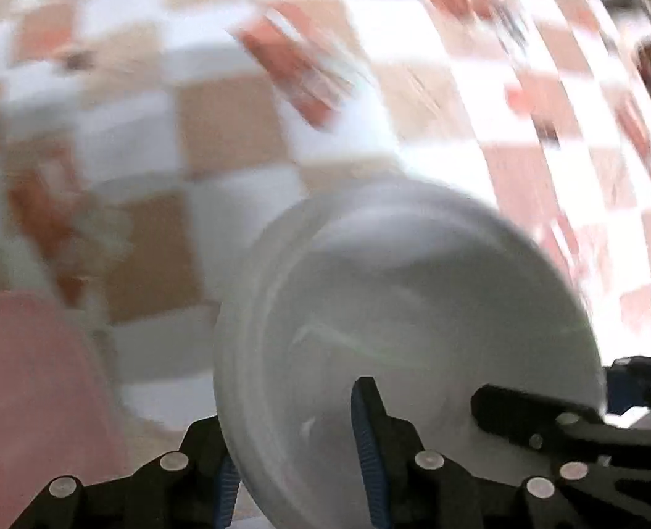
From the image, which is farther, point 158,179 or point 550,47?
point 550,47

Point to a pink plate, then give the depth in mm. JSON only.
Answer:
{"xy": [8, 408], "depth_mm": 134}

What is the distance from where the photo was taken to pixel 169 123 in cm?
17.4

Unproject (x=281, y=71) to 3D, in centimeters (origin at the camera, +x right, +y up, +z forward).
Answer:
(-2.3, 10.5, 18.8)

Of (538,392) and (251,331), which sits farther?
(538,392)

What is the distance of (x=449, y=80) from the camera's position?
0.21m

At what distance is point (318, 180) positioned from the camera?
18.7 centimetres

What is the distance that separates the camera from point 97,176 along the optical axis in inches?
6.51

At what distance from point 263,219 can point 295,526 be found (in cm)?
13.4

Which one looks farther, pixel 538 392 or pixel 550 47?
pixel 550 47

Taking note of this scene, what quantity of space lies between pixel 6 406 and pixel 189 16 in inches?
9.45

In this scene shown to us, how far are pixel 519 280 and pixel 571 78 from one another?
223mm

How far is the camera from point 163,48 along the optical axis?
0.18 m

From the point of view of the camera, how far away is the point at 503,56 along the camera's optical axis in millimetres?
220

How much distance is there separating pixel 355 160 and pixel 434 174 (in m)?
0.04

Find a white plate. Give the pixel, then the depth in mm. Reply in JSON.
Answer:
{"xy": [410, 341], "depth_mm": 147}

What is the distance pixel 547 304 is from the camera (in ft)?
0.45

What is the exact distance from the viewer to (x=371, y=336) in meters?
0.14

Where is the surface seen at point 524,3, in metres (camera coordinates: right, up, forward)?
(0.172, 0.225, 0.235)
